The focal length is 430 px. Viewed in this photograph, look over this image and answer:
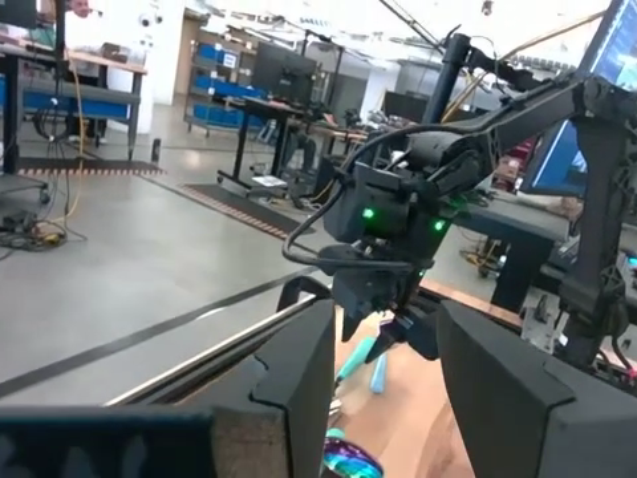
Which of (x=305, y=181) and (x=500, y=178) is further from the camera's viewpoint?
(x=305, y=181)

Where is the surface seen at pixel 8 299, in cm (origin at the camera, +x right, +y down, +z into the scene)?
(-135.7, 26.6, 196.8)

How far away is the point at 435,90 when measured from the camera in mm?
1102

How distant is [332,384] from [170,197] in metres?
3.875

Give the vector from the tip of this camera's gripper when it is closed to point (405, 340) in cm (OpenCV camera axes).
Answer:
(7.6, 8.9, 34.9)

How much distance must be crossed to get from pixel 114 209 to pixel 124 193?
0.385 m

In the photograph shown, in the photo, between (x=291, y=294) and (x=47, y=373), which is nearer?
(x=291, y=294)

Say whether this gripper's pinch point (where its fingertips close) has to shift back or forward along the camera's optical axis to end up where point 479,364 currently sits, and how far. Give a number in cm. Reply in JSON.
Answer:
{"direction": "back", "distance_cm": 3.1}

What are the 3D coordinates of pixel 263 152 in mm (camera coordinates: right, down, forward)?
(-634, -1017, 5108)

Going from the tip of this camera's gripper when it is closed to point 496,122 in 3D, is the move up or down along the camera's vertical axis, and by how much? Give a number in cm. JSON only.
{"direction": "up", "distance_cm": 14.2}

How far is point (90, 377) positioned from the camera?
5.313 feet

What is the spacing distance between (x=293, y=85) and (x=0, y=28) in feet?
7.193

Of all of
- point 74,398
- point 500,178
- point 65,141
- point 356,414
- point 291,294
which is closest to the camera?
point 356,414

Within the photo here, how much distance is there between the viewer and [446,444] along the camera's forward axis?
1.429 ft

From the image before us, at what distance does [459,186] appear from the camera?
0.410m

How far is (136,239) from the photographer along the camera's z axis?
2.840 metres

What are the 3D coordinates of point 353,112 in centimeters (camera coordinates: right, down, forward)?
(41.6, -146.9, 498.5)

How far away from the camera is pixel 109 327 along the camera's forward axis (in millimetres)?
1935

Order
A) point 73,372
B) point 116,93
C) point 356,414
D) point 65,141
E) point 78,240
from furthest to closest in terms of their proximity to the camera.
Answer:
point 116,93 → point 65,141 → point 78,240 → point 73,372 → point 356,414

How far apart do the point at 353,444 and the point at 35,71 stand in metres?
3.583

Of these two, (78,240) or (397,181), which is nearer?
(397,181)

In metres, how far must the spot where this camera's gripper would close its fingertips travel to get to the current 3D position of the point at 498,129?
0.380

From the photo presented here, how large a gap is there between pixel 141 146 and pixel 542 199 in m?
4.538

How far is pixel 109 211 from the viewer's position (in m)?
3.164

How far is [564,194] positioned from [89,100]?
13.588 feet

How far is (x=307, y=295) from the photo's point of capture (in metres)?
0.672

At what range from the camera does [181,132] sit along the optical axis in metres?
5.655
